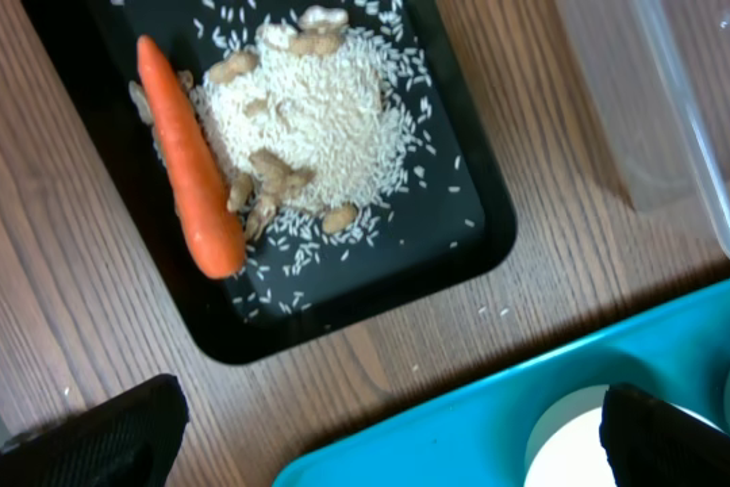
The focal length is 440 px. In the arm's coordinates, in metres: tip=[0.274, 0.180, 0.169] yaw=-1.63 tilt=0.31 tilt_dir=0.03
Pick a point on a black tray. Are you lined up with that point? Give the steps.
Black tray: at (398, 271)
Where the gripper would land: (400, 257)
Error right in the picture ~ -0.001 m
Error up in the picture ~ -0.009 m
Picture right, in the arm's axes = (cos(yaw), sin(yaw)) = (cos(-1.63), sin(-1.63)) = (-0.059, -0.998)
Picture up, in the arm's axes = (-sin(yaw), cos(yaw)) = (0.998, -0.059)
Move = error right * picture right + error up * picture up = -0.001 * (-0.059, -0.998) + (-0.009) * (0.998, -0.059) = (-0.009, 0.002) m
Target = tip + move = (0.274, 0.180) + (-0.009, 0.002) = (0.265, 0.182) m
Length of the move = sqrt((-0.009)**2 + 0.002**2) = 0.009 m
Lined up (within 0.02 m)? 0.009 < 0.02, so yes
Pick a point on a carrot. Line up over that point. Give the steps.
Carrot: at (211, 225)
Where the gripper would land: (400, 257)
Error right in the picture ~ -0.103 m
Error up in the picture ~ 0.020 m
Picture right, in the arm's axes = (cos(yaw), sin(yaw)) = (cos(-1.63), sin(-1.63)) = (-0.059, -0.998)
Picture up, in the arm's axes = (-sin(yaw), cos(yaw)) = (0.998, -0.059)
Move = error right * picture right + error up * picture up = -0.103 * (-0.059, -0.998) + 0.020 * (0.998, -0.059) = (0.026, 0.102) m
Target = tip + move = (0.274, 0.180) + (0.026, 0.102) = (0.300, 0.282) m
Length of the move = sqrt(0.026**2 + 0.102**2) = 0.105 m
Lined up already (within 0.02 m)? 0.105 >= 0.02, so no
